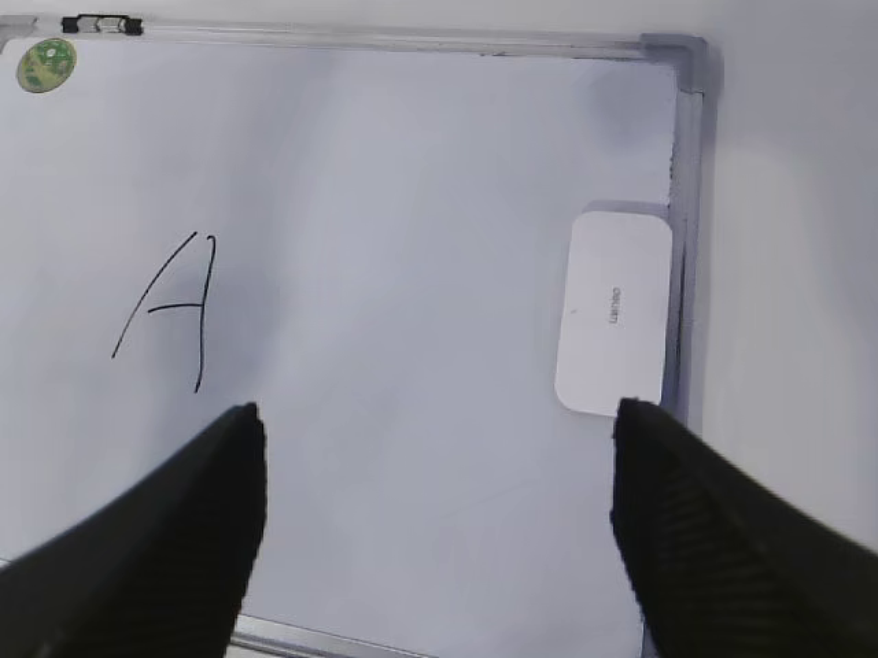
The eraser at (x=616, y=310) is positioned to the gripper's right.
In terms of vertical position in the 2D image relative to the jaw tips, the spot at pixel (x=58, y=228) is further up.
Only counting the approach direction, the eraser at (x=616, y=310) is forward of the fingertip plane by 11.2 inches.
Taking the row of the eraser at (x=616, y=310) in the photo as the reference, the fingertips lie below it.
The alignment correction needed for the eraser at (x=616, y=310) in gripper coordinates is 4.7 inches to the right and 4.2 inches down.
